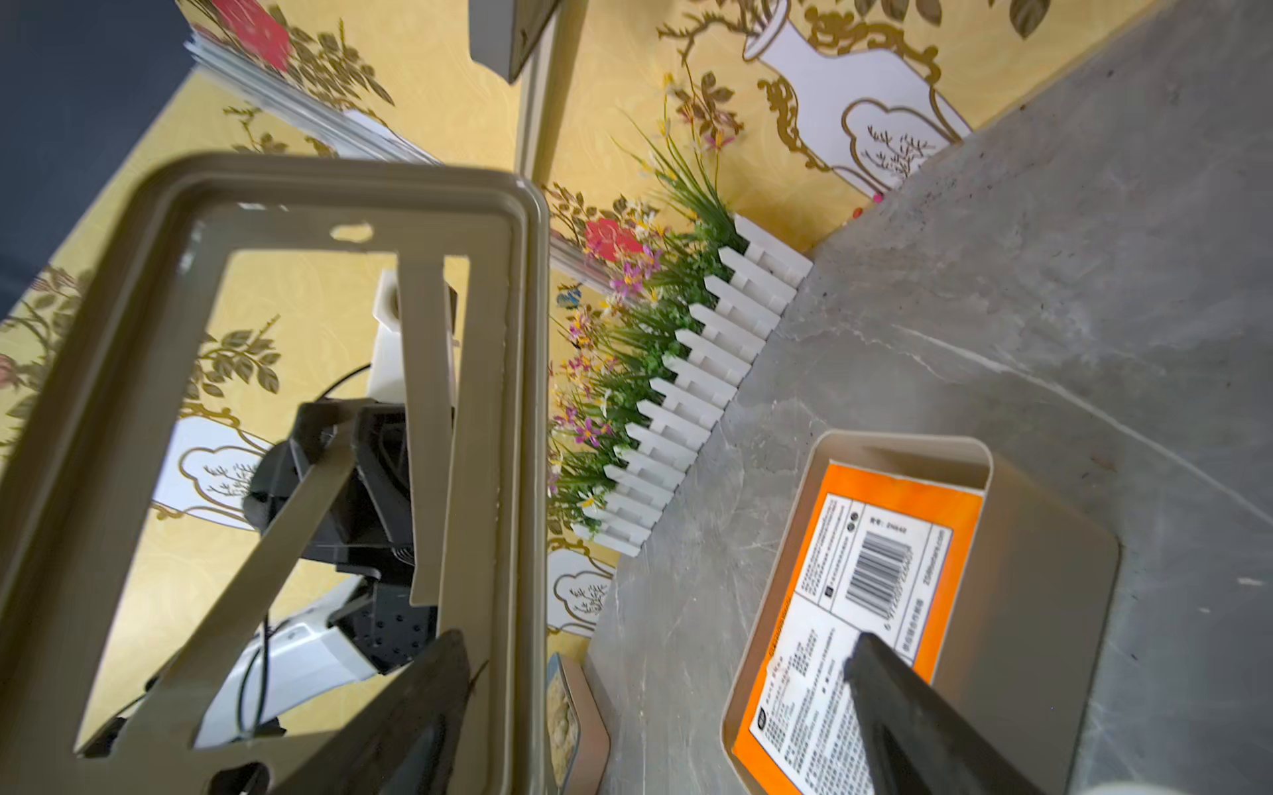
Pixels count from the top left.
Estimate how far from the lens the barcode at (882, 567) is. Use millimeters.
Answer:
207 millimeters
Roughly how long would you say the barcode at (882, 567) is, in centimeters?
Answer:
3.2 centimeters
